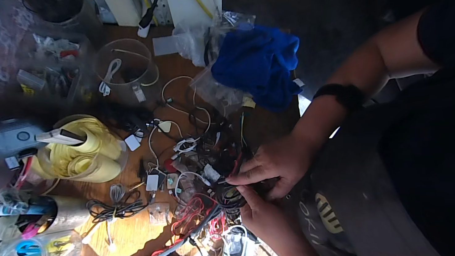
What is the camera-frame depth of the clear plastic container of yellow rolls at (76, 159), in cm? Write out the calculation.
Opposite edges: (33, 158), (127, 158)
Actual size parallel to the image plane ~ 20.8 cm
Size in the image = 127 - 33 = 94 px
Focal length ~ 210 px
Distance from the camera = focal length * actual size / size in the image = 210 * 20.8 / 94 = 46.5 cm
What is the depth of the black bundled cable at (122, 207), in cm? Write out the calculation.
Opposite edges: (89, 212), (151, 200)
Actual size parallel to the image plane ~ 14.0 cm
Size in the image = sqrt((151 - 89)**2 + (212 - 200)**2) = 63 px
Distance from the camera = focal length * actual size / size in the image = 210 * 14.0 / 63 = 46.7 cm
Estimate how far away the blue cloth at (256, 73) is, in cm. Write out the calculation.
Opposite edges: (211, 67), (296, 67)
Actual size parallel to the image plane ~ 23.5 cm
Size in the image = 296 - 211 = 85 px
Distance from the camera = focal length * actual size / size in the image = 210 * 23.5 / 85 = 58.1 cm
